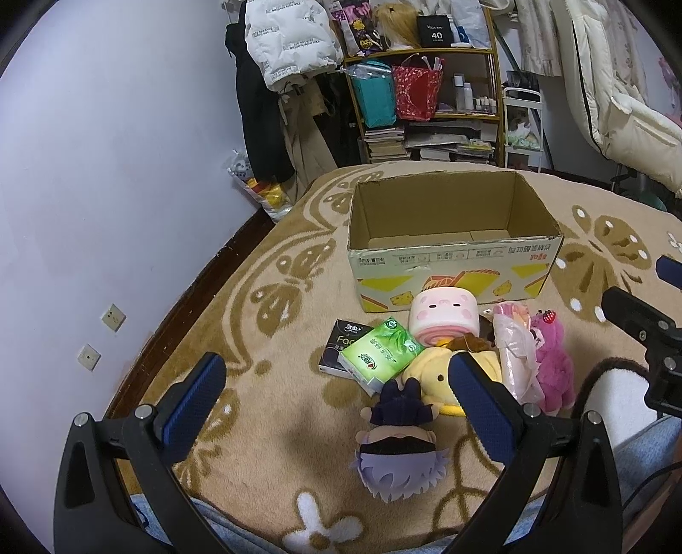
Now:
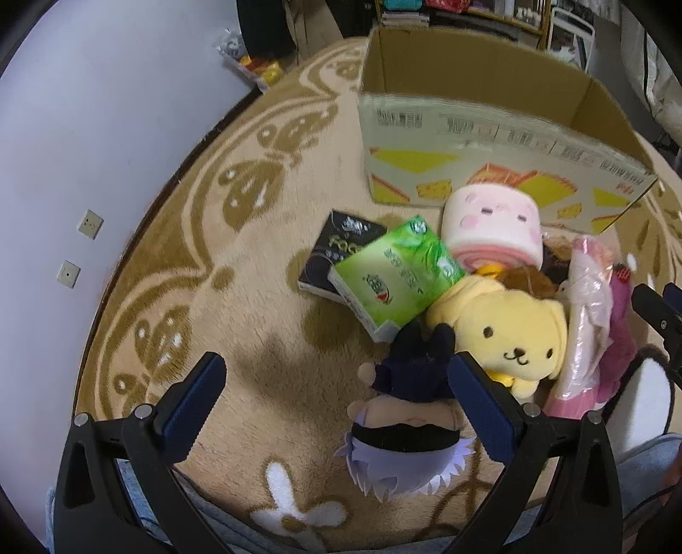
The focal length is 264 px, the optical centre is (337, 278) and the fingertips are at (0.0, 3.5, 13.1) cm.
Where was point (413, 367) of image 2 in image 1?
[395, 403]
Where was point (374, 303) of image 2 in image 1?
[366, 370]
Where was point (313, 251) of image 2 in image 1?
[326, 346]
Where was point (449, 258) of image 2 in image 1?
[413, 340]
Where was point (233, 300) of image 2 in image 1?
[272, 381]
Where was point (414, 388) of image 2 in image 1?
[398, 417]
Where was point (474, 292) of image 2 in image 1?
[429, 357]
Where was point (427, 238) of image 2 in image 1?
[397, 329]
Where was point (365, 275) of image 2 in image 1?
[359, 354]
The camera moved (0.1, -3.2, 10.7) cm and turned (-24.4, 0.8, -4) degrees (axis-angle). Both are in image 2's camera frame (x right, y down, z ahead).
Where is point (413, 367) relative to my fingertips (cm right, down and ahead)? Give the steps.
Same point in image 1: (395, 403)
Lens distortion: too large to triangulate
Depth by eye: about 13.7 cm
Right of the camera: about 4.2 cm
Down from the camera: about 5.0 cm
From the fingertips = (right, down, depth) - fingertips = (4.2, 5.0, 13.7) - (0.0, 3.5, 13.1) = (4.2, 1.5, 0.6) cm
Between the fingers? maybe
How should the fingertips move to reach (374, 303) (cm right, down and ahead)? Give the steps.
Same point in image 1: (366, 370)
Lens distortion: too large to triangulate
Depth by eye: about 14.7 cm
Right of the camera = (x - centre x) * depth / focal length = (374 - 337) * 14.7 / 264 = 2.1 cm
Down from the camera = (y - centre y) * depth / focal length = (303 - 278) * 14.7 / 264 = 1.4 cm
From the fingertips = (right, down, depth) - fingertips = (2.1, 1.4, 14.7) - (0.0, 3.5, 13.1) = (2.1, -2.1, 1.6) cm
Between the fingers? no
